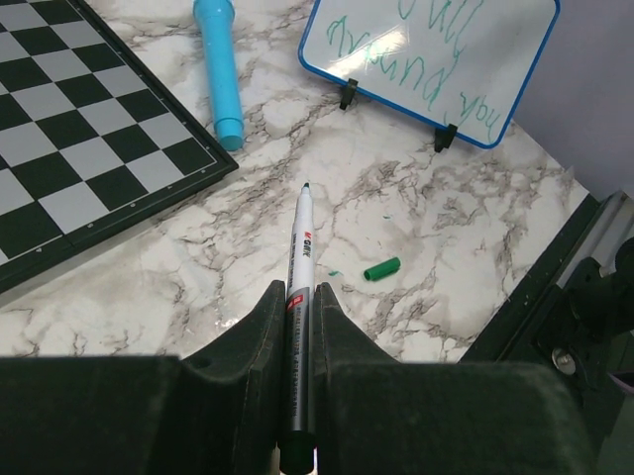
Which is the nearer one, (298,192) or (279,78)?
(298,192)

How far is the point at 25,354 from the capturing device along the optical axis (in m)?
0.260

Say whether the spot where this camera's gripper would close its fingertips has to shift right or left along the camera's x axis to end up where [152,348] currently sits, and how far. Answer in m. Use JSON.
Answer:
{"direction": "left", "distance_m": 0.119}

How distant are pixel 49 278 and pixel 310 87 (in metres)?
0.371

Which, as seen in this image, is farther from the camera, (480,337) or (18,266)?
(480,337)

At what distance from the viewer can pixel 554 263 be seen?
1.679 feet

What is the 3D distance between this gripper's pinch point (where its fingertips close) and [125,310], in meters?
0.207

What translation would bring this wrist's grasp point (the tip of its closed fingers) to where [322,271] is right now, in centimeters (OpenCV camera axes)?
(0.9, 1.0, 22.6)

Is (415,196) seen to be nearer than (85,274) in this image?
No

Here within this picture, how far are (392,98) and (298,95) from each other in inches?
4.85

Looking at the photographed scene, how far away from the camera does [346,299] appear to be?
0.368 meters

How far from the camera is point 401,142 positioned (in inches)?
20.32

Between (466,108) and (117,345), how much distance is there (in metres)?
0.491

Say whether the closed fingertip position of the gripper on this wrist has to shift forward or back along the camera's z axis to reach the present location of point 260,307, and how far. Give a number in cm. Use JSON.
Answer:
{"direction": "back", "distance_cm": 3.6}

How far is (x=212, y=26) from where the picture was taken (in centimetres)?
44.4

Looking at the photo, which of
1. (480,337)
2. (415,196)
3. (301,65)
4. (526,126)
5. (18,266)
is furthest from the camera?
(526,126)

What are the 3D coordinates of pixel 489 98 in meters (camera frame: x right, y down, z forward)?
(0.229, -0.194, 0.519)

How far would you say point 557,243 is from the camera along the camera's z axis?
20.94 inches

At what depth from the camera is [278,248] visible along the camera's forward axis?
37.0 cm

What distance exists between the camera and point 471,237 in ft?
1.547

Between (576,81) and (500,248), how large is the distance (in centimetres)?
34.9

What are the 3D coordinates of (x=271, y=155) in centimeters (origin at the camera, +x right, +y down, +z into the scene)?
(-5.2, -9.4, 42.4)

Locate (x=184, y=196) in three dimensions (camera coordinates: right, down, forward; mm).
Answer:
(-121, -41, 347)

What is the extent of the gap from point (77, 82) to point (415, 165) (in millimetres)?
382

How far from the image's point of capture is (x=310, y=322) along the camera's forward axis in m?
0.102

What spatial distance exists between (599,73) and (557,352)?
449 mm

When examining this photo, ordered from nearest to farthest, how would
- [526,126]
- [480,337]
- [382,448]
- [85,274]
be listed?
[382,448] → [85,274] → [480,337] → [526,126]
